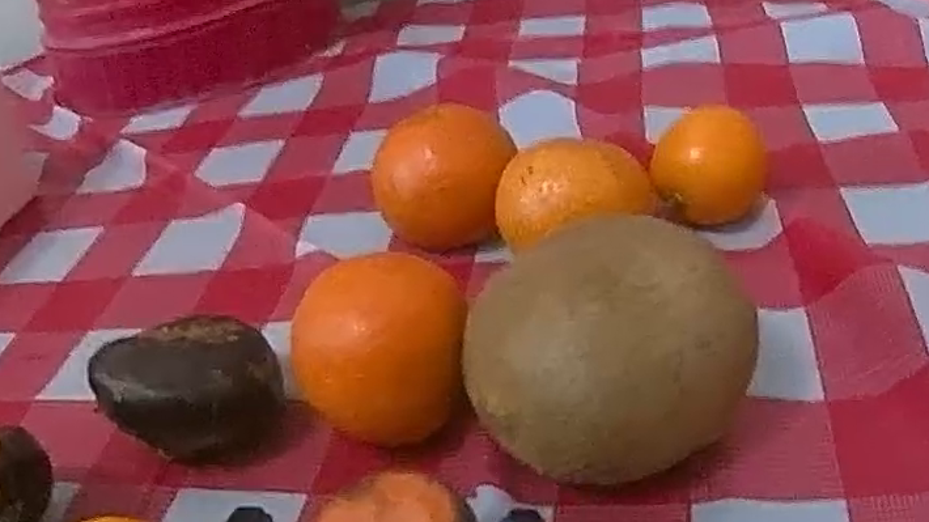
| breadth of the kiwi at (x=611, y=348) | 5.3 cm |
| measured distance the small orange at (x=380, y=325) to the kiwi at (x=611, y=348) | 4.6 cm |
